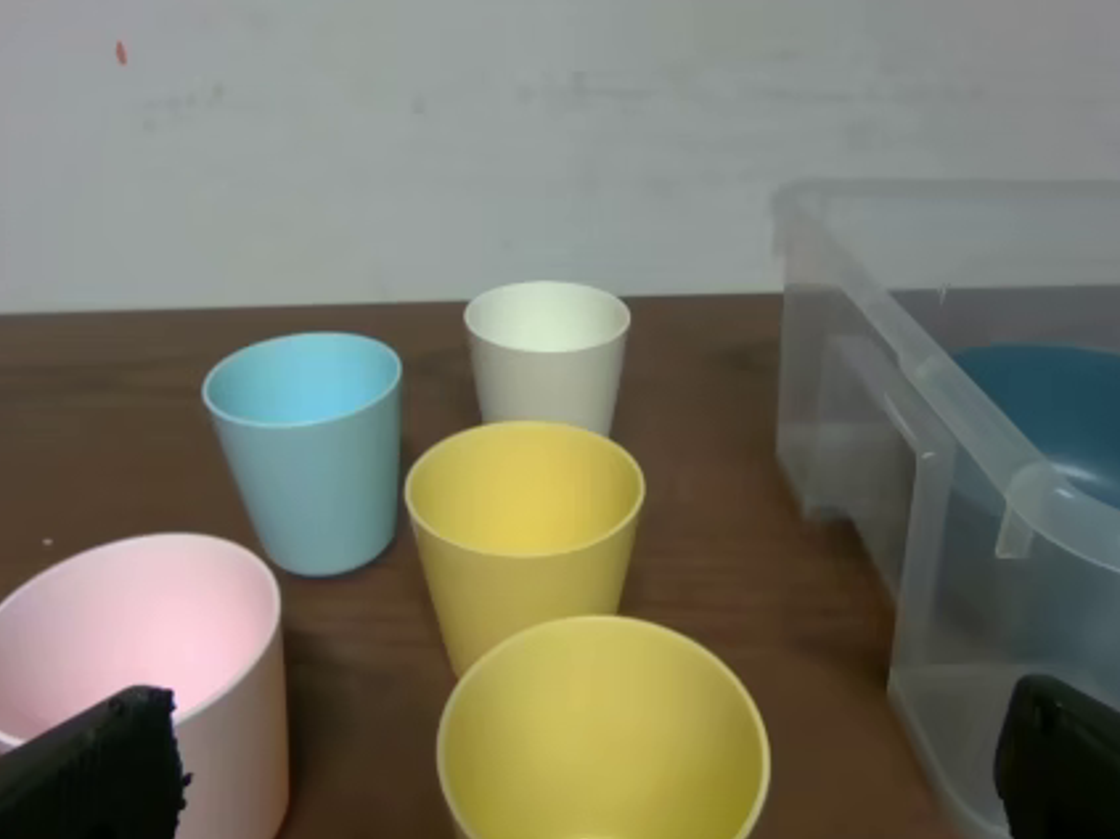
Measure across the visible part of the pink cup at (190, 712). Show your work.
Real size ≈ 9.5 cm
Opposite edges: (42, 574), (286, 801)
Apparent size = √((286 - 42)² + (801 - 574)²) = 333 px
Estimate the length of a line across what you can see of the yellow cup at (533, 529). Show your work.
Real size ≈ 7.3 cm
Opposite edges: (423, 563), (641, 496)
Apparent size = √((641 - 423)² + (563 - 496)²) = 228 px
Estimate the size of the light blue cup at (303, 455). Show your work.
Real size ≈ 10.0 cm
Opposite edges: (303, 334), (303, 575)
Apparent size = 575 - 334 = 241 px
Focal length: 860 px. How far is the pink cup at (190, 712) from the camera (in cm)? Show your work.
Distance from the camera = focal length × real size / apparent size = 860 × 9.5 / 333 = 24.5 cm
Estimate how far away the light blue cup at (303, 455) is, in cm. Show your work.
Distance from the camera = focal length × real size / apparent size = 860 × 10.0 / 241 = 35.7 cm
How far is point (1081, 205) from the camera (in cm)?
39.5
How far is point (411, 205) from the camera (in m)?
0.56
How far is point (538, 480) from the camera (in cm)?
31.6
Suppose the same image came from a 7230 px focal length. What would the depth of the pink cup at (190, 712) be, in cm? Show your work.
Distance from the camera = focal length × real size / apparent size = 7230 × 9.5 / 333 = 206.3 cm
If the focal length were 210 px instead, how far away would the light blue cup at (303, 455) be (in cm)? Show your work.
Distance from the camera = focal length × real size / apparent size = 210 × 10.0 / 241 = 8.7 cm
